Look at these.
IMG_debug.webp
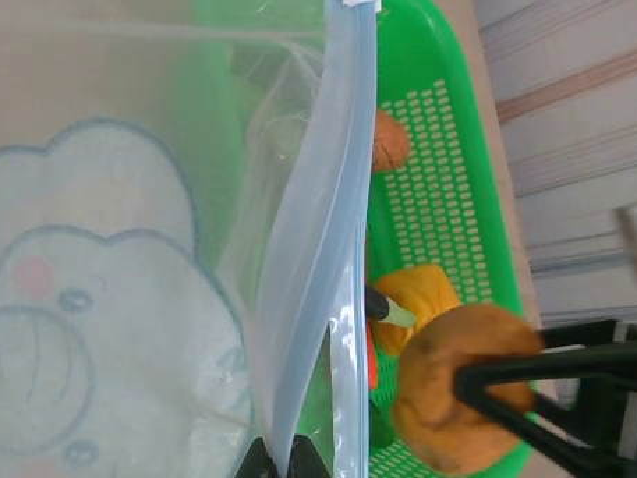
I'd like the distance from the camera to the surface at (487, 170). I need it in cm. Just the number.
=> 45.0
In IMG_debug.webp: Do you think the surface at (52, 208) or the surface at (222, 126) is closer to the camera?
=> surface at (52, 208)
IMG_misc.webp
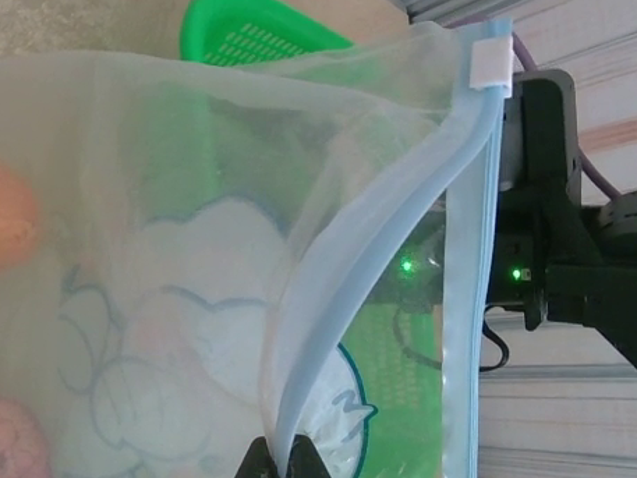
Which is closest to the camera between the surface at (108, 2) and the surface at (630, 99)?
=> surface at (108, 2)
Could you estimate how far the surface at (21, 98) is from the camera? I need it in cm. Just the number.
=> 33.4
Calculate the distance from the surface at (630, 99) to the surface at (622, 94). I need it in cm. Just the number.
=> 1.2
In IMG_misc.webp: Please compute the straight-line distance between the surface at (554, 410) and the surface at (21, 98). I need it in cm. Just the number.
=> 72.6
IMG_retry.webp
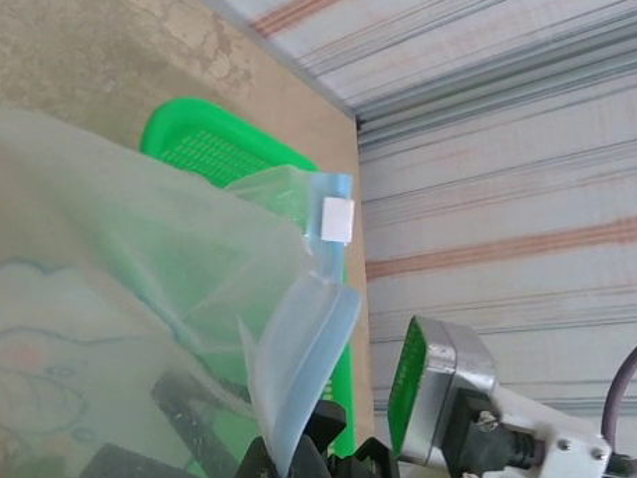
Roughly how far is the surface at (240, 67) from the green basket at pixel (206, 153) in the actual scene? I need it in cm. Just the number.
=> 21.9
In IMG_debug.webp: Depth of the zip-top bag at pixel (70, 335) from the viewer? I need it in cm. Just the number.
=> 29.3
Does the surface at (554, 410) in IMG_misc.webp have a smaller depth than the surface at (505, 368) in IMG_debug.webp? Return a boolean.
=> false
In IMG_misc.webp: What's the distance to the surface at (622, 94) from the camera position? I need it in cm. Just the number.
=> 72.3
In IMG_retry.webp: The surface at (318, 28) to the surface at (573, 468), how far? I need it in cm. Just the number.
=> 67.4
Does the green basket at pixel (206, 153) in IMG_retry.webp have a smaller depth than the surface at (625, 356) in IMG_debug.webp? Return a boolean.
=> false
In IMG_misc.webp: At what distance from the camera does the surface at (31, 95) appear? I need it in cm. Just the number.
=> 33.9
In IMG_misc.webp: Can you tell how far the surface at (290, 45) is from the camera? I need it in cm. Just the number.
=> 41.6
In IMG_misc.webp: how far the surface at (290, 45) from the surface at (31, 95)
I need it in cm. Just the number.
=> 18.7
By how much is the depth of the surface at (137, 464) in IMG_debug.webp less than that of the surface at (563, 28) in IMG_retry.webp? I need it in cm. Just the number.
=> 47.5
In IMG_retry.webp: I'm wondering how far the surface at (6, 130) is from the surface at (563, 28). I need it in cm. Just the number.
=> 71.2
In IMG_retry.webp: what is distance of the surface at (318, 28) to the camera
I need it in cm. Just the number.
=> 73.1
